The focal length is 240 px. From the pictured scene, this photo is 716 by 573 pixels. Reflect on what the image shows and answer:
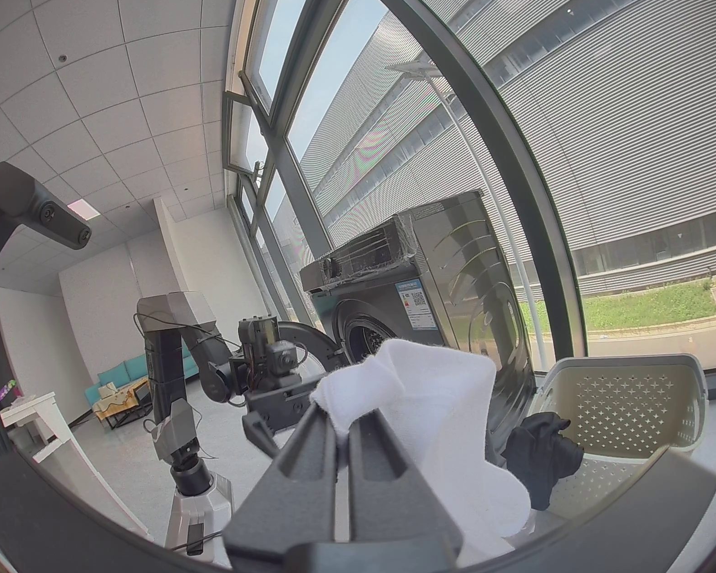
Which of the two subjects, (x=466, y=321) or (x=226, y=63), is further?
(x=226, y=63)

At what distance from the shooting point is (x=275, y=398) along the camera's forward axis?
236 millimetres

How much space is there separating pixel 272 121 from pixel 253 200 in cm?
182.2

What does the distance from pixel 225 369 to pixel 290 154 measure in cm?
196.4

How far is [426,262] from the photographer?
17.89 inches

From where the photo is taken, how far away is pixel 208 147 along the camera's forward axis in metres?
2.510

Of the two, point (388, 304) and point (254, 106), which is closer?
point (388, 304)

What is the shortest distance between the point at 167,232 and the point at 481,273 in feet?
14.174

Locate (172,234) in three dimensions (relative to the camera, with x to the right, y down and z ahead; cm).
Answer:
(-317.5, -84.3, 325.7)

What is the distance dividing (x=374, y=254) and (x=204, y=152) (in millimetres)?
3477

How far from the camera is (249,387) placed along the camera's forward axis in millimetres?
321

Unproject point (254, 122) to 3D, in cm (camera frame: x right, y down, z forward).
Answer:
(-118.5, -188.3, 217.5)

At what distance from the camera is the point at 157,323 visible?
31.9 cm

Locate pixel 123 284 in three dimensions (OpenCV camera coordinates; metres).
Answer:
(-4.345, 0.066, 3.175)

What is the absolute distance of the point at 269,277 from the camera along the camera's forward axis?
4.101m

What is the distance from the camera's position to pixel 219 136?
7.997 feet

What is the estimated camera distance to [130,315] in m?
3.192

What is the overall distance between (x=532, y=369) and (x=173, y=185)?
14.751 feet

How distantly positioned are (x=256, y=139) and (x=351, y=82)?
1.923 meters

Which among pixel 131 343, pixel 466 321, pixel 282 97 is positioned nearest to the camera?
pixel 466 321

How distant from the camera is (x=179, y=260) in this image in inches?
126.64

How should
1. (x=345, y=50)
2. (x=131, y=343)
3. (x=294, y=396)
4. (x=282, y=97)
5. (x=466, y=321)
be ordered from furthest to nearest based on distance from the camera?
(x=131, y=343), (x=282, y=97), (x=345, y=50), (x=466, y=321), (x=294, y=396)

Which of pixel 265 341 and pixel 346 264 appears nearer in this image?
pixel 265 341
